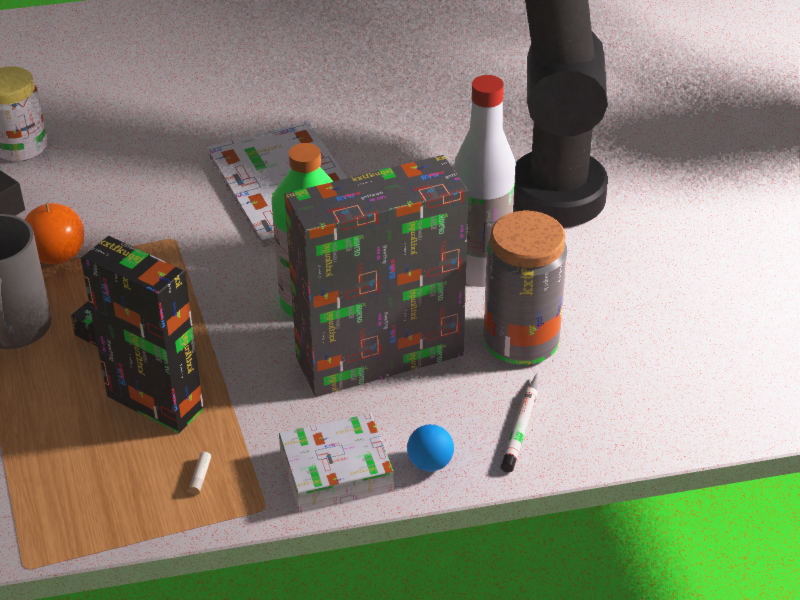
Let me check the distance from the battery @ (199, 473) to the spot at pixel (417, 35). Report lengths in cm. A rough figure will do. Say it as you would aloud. Seventy-seven centimetres
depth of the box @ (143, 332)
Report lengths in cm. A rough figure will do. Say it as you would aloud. One hundred thirty-seven centimetres
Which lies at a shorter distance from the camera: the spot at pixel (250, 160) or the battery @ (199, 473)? The battery @ (199, 473)
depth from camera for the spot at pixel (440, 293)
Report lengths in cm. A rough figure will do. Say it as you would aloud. One hundred forty-five centimetres
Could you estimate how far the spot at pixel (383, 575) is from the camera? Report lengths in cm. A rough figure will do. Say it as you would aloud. Two hundred twenty centimetres
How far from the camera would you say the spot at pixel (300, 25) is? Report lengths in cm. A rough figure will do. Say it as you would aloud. One hundred ninety-seven centimetres
